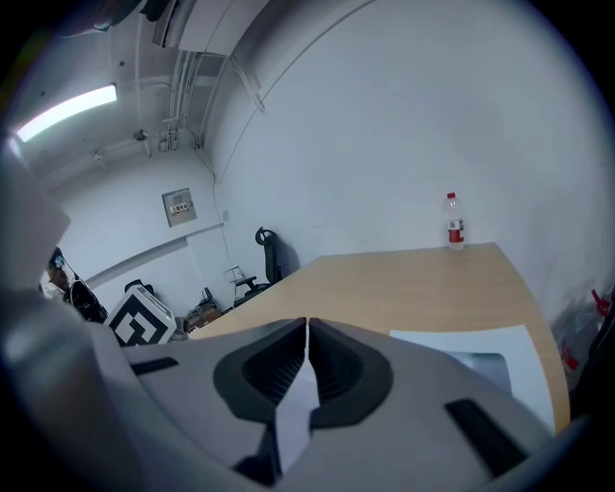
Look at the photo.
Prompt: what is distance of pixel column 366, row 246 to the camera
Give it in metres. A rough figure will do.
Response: about 0.80 m

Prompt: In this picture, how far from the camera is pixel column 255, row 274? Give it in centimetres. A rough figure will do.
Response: about 214 cm

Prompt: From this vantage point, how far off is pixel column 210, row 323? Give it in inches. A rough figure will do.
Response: about 22 in

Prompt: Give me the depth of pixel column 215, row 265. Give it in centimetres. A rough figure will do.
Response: about 213 cm

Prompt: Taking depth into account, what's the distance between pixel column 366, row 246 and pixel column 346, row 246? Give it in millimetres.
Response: about 137 mm

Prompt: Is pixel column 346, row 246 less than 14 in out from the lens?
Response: nope

